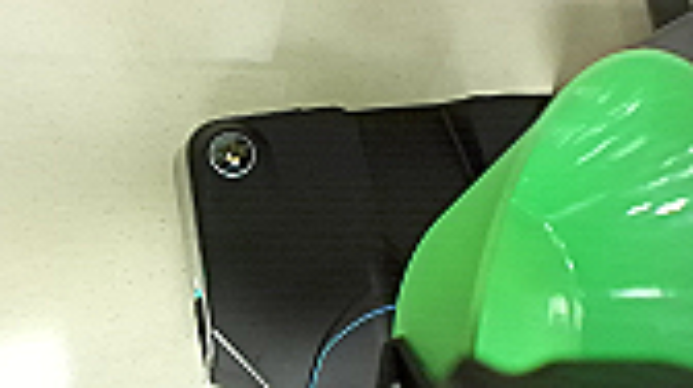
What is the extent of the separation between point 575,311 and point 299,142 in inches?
14.46

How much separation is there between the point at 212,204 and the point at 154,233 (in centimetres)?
32.2

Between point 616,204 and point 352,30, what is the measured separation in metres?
0.819

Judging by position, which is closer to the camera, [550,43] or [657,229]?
[657,229]

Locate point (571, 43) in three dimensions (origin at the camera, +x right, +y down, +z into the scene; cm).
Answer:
(65.8, -44.2, 109.4)

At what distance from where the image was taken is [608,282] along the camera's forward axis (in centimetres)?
18.8

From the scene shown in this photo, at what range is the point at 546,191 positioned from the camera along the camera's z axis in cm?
18.3

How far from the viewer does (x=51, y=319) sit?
2.057 feet

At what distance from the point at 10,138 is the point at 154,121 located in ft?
0.772

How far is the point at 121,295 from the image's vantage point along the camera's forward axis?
2.154 ft

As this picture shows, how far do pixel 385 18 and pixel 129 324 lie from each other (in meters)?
0.857

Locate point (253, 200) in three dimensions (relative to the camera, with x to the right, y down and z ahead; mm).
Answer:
(-112, 7, 450)

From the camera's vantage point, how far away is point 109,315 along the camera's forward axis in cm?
64.7

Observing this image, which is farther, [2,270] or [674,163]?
[2,270]

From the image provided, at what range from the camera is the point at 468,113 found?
23.01 inches

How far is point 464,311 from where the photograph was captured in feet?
0.399

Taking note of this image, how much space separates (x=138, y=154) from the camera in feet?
2.309

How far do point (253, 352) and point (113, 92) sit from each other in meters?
0.590

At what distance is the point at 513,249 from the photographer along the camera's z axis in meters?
0.185

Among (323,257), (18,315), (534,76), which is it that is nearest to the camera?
(323,257)

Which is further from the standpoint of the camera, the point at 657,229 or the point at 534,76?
the point at 534,76

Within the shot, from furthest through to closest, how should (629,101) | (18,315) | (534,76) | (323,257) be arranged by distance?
1. (534,76)
2. (18,315)
3. (323,257)
4. (629,101)

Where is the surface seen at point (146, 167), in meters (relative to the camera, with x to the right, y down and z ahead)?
(-0.375, -0.051, 0.703)
